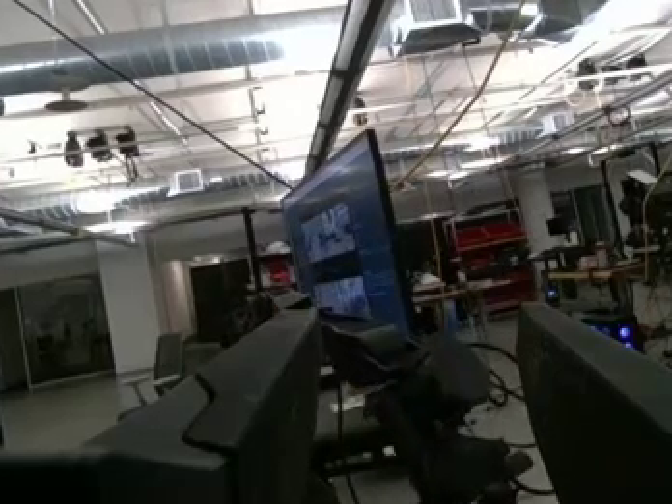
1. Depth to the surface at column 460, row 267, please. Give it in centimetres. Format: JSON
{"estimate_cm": 542}
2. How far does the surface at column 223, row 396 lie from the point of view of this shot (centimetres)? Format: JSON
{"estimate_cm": 7}
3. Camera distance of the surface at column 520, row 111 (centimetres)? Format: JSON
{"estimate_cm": 546}
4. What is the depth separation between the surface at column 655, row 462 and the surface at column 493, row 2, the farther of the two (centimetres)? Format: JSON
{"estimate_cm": 341}
